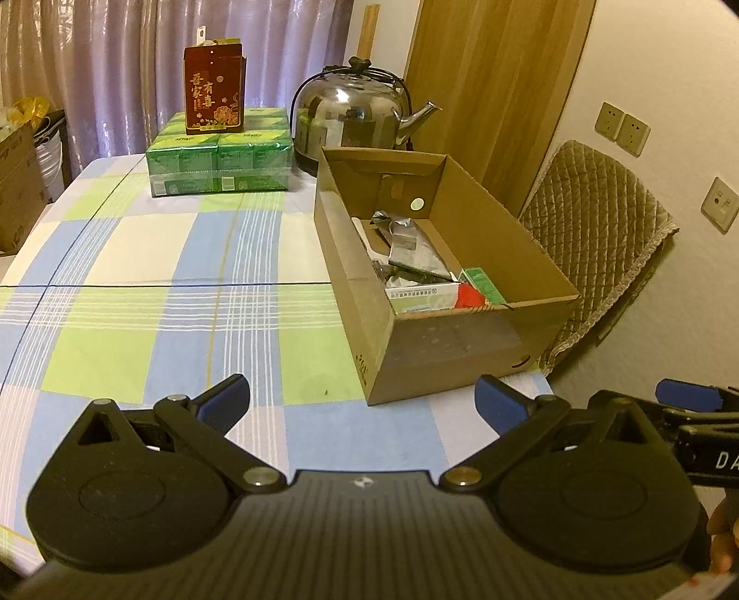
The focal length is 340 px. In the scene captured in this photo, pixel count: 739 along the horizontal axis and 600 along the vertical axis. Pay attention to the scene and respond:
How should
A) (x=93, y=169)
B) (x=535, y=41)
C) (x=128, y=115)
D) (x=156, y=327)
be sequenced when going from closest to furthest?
1. (x=156, y=327)
2. (x=93, y=169)
3. (x=535, y=41)
4. (x=128, y=115)

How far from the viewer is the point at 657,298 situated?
60.3 cm

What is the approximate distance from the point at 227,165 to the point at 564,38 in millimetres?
956

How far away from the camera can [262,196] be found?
57.3 cm

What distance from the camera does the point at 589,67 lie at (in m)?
0.696

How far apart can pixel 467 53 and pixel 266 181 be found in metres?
0.573

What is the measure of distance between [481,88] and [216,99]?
24.53 inches

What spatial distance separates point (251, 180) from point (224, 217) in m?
0.099

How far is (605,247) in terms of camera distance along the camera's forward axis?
0.699 metres

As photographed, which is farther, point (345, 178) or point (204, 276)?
point (345, 178)

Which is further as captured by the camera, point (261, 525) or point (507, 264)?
point (507, 264)

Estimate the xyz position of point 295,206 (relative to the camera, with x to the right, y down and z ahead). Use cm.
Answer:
(-11.9, -15.3, 56.9)

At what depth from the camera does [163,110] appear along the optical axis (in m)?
1.177

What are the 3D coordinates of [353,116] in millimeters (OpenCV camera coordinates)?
(-20, -308, 539)

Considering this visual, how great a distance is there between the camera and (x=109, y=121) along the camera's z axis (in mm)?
1072

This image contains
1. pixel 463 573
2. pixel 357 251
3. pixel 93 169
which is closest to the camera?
pixel 463 573

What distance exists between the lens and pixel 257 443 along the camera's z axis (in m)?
0.281

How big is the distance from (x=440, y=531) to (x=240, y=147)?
599 millimetres

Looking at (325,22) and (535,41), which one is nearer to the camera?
(535,41)

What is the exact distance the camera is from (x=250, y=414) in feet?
0.986

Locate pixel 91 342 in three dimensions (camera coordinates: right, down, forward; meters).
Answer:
(-0.318, 0.055, 0.305)

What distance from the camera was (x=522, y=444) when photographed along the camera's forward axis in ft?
0.227

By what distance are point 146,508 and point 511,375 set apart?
1.297 ft
